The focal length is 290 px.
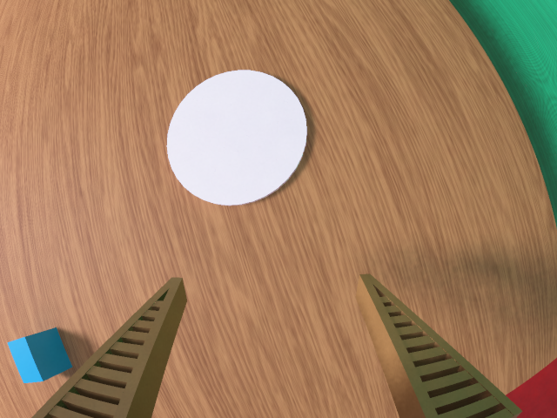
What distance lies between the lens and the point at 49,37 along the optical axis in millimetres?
226

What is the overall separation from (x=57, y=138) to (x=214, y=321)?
216 mm

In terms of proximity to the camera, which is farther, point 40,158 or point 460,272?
point 40,158

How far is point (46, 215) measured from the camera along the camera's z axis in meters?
0.198

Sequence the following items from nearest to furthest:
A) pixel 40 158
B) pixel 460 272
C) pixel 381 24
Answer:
1. pixel 460 272
2. pixel 381 24
3. pixel 40 158

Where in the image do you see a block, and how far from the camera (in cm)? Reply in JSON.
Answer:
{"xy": [39, 356], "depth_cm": 15.4}

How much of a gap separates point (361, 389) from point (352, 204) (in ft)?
0.410

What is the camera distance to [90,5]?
8.76 inches

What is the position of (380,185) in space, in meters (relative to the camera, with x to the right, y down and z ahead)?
(0.064, -0.014, 0.172)

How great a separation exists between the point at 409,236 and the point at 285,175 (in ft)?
0.285

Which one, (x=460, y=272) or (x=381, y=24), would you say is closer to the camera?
(x=460, y=272)

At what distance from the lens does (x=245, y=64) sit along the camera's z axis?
0.190m

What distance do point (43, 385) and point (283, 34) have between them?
400 millimetres

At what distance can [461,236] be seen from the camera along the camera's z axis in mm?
163

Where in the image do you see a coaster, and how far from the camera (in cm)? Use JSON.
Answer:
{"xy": [237, 138], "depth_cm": 18.1}

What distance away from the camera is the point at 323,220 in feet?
0.571

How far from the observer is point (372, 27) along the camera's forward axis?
18.4 centimetres

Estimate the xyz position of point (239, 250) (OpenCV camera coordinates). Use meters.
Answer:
(-0.024, 0.026, 0.178)

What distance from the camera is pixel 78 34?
0.218 m
